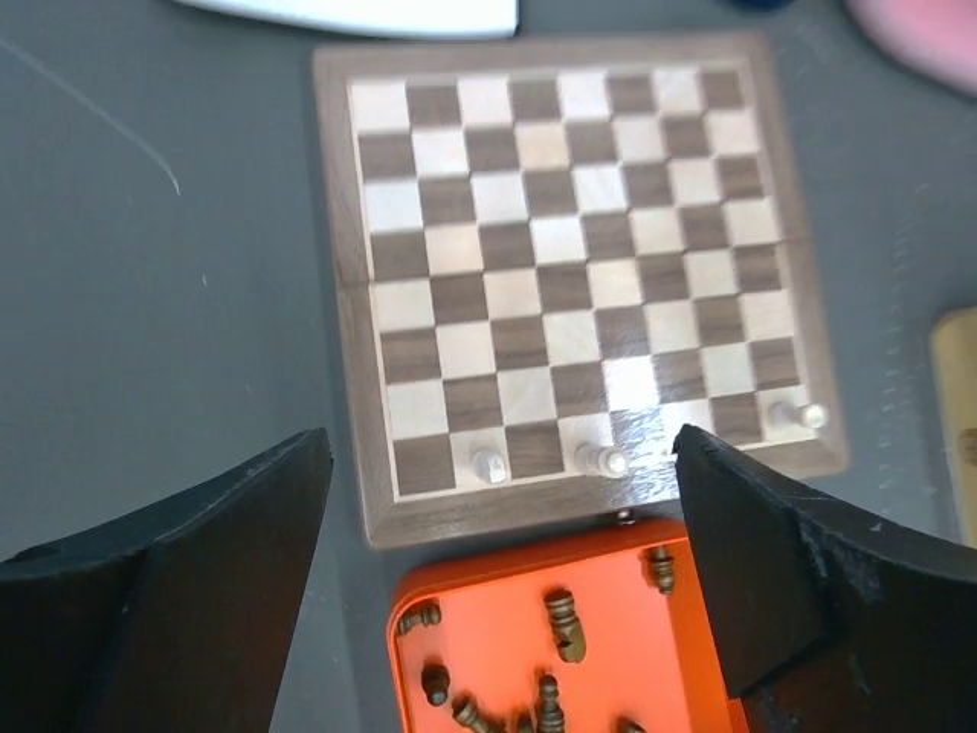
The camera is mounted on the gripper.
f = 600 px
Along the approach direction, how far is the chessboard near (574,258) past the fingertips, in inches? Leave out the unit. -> 7.6
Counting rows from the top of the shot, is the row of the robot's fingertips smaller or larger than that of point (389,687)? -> smaller
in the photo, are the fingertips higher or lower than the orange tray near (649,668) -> higher
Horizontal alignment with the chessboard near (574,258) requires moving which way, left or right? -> right
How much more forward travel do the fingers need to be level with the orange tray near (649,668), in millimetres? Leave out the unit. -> 9
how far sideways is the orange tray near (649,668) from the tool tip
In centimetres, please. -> right 8.9
